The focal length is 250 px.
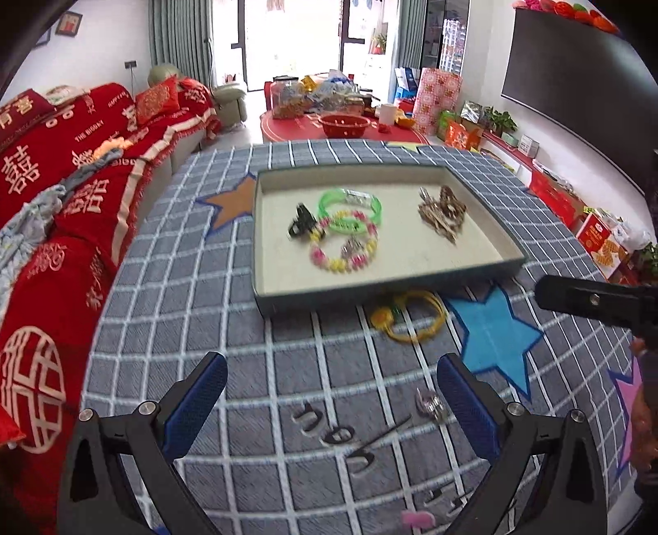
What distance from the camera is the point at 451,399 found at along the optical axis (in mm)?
91

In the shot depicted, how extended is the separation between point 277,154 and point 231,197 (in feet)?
0.520

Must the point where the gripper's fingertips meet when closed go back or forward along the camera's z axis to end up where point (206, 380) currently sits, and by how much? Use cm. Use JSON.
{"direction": "back", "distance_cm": 4.2}

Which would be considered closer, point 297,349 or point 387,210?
point 297,349

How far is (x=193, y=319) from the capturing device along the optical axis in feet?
0.668

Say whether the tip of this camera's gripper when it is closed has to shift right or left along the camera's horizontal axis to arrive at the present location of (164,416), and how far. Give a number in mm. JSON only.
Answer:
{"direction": "left", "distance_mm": 54}

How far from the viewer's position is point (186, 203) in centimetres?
32.1

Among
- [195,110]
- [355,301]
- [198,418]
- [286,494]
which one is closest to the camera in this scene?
[198,418]

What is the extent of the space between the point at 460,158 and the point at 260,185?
1.487ft

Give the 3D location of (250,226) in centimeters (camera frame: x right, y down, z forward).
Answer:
(-9.7, -6.6, 28.6)

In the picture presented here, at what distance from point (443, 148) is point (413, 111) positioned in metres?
2.242

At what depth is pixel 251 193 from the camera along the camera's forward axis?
0.334m

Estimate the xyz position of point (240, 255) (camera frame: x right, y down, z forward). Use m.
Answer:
(-0.096, -0.028, 0.255)

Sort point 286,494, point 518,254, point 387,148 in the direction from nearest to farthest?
1. point 286,494
2. point 518,254
3. point 387,148

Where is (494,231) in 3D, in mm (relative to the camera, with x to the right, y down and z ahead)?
(212, -66, 277)

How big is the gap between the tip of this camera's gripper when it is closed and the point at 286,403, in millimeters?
70

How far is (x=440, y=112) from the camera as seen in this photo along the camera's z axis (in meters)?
2.033

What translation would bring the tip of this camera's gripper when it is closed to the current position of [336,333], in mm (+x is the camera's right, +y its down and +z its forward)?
(4, 7, 72)

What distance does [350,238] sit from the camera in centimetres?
25.4

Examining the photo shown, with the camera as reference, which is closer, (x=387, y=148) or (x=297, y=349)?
(x=297, y=349)

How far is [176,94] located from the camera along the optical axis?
4.319 ft

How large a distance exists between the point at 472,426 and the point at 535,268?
0.995ft

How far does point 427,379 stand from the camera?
0.177 meters

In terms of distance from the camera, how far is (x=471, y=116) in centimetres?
193.2

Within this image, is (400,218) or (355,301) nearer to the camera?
(355,301)

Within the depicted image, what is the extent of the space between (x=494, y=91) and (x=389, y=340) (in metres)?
2.915

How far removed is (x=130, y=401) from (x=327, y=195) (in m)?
0.308
